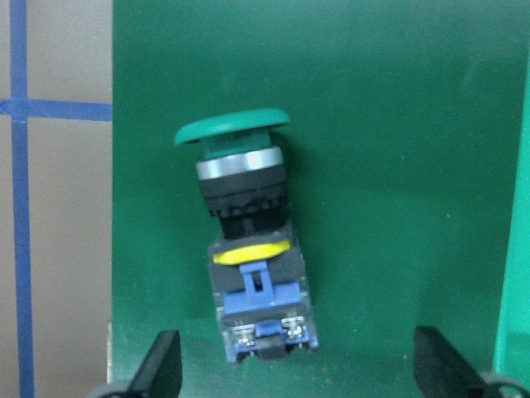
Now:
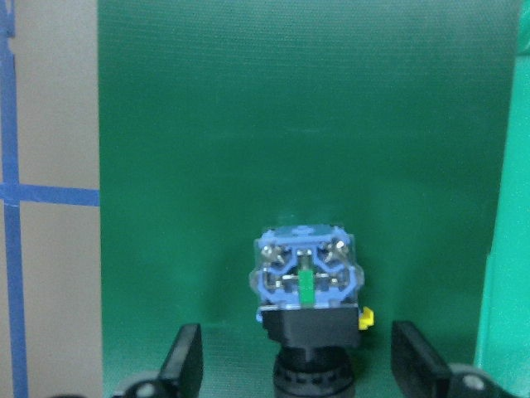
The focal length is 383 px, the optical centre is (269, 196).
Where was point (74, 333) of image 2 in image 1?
[81, 258]
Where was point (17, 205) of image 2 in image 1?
[25, 121]
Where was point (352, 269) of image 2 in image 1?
moved
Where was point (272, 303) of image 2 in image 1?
moved
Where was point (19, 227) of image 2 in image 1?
[26, 145]
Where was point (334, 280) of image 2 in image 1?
moved
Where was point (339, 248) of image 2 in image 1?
moved
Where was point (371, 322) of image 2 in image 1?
moved
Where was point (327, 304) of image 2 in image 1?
moved
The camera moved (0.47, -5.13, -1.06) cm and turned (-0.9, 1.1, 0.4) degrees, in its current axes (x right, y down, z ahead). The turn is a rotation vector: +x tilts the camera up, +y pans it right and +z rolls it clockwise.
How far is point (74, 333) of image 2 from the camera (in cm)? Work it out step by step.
Same point in image 1: (81, 258)
Lens distortion: small
With the camera's turn undone = (81, 258) rotated by (0.9, -1.1, -0.4) degrees = (73, 254)
Shift in y = 254 - 333 = -79 px
Pixels from centre = 254 - 196 = 58 px
Depth = (focal length × move down - pixels from centre × move ahead) / shift = (383 × (-5.13) - 58 × (-1.06)) / (-79) = (-1964.79 - (-61.48)) / (-79) = -1903.31 / (-79) = 24.1 cm
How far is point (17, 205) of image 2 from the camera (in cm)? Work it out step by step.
Same point in image 1: (25, 121)
Lens distortion: small
With the camera's turn undone = (25, 121) rotated by (0.9, -1.1, -0.4) degrees = (13, 116)
Shift in y = 116 - 205 = -89 px
Pixels from centre = 116 - 196 = -80 px
Depth = (focal length × move down - pixels from centre × move ahead) / shift = (383 × (-5.13) - (-80) × (-1.06)) / (-89) = (-1964.79 - 84.8) / (-89) = -2049.59 / (-89) = 23.0 cm
